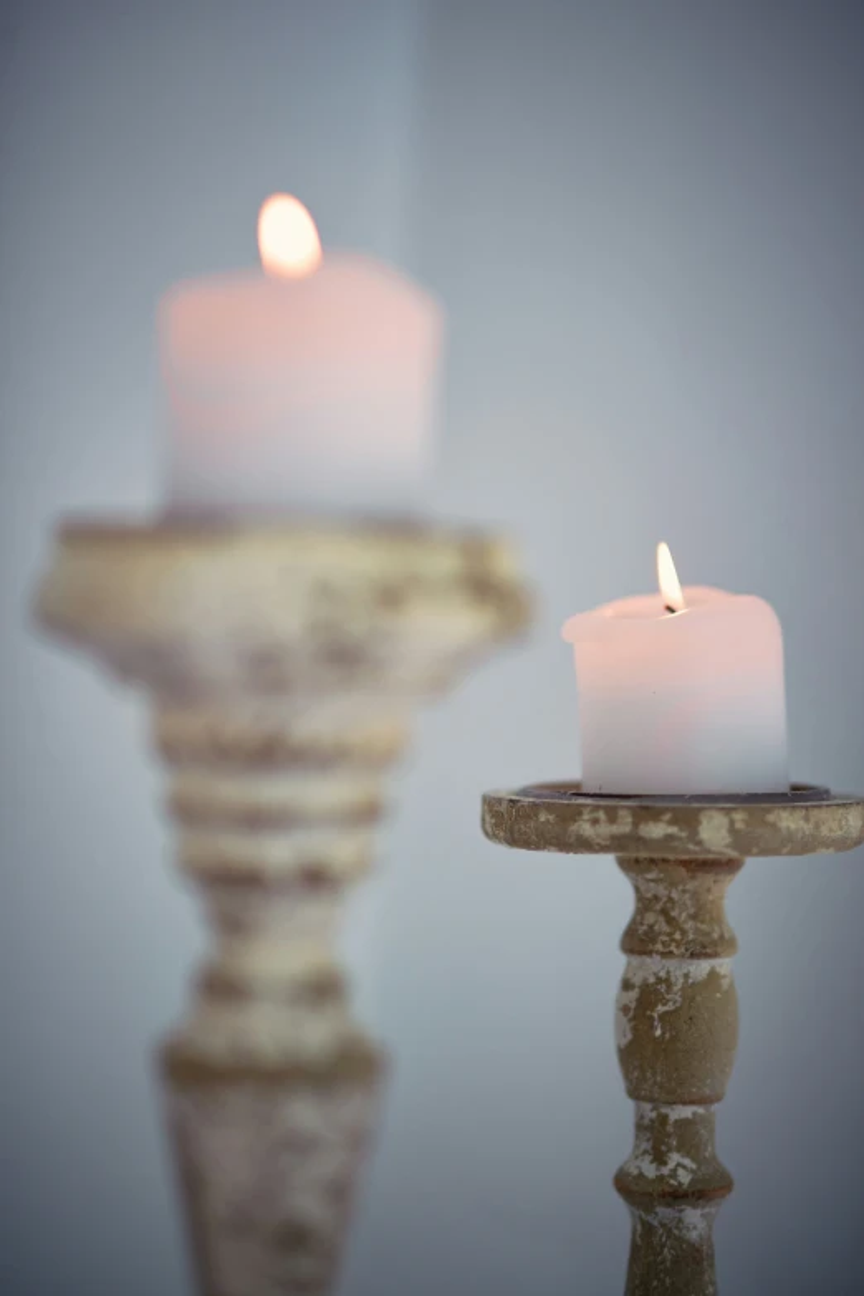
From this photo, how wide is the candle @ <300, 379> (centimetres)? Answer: 7 centimetres
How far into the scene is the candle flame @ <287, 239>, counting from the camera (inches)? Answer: 23 inches
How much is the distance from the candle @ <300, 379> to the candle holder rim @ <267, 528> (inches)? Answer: 2 inches
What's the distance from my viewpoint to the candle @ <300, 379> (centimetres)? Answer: 55 centimetres
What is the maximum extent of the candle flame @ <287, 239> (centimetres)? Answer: 2 centimetres
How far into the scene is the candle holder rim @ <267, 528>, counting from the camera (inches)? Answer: 20 inches
